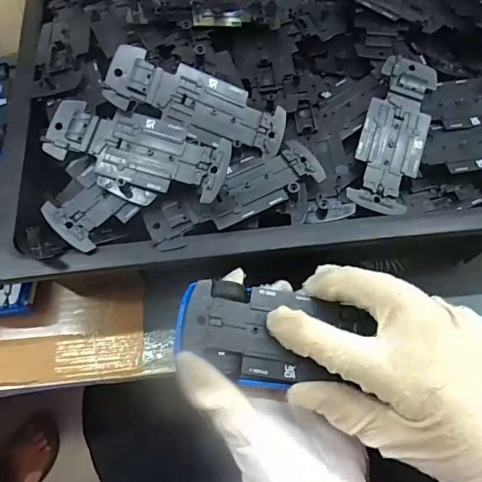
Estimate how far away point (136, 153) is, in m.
0.29
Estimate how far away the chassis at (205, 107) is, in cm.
30.7
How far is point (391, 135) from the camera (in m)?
0.33
